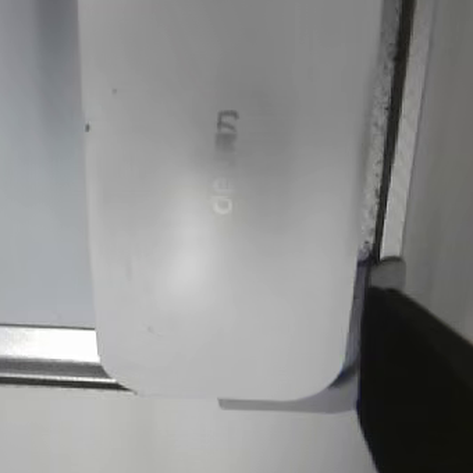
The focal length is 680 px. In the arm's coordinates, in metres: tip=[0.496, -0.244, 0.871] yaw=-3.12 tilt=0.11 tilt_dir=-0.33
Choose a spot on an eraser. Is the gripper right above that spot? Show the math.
Eraser: pixel (224, 137)
Where the gripper would land: (175, 215)
Gap right in the picture ≈ 0.011 m
Gap up in the picture ≈ 0.020 m
Picture right, in the arm's axes = (cos(yaw), sin(yaw)) = (cos(-3.12), sin(-3.12)) = (-1.000, -0.022)
Picture up, in the arm's axes = (-sin(yaw), cos(yaw)) = (0.022, -1.000)
Move = gap right · picture right + gap up · picture up = 0.011 · (-1.000, -0.022) + 0.020 · (0.022, -1.000) = (-0.011, -0.020) m
Target = tip + move = (0.496, -0.244) + (-0.011, -0.020) = (0.485, -0.264) m
Distance to move = √((-0.011)² + (-0.020)²) = 0.023 m
Lined up (within 0.02 m)? 0.023 ≥ 0.02, so no
